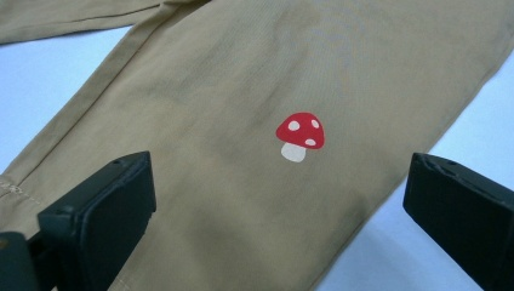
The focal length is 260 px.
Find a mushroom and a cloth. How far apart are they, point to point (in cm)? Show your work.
Mushroom: pixel (301, 130), depth ≈ 13.4 cm
Cloth: pixel (230, 73), depth ≈ 15.1 cm
Offset across the image ≈ 5.0 cm
Depth offset = 15.1 − 13.4 = 1.7 cm
Distance = √(offset across the image² + depth offset²) = √(5.0² + 1.7²) = 5.3 cm
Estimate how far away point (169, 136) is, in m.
0.134
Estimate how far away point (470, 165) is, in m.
0.126
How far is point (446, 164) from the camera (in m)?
0.078
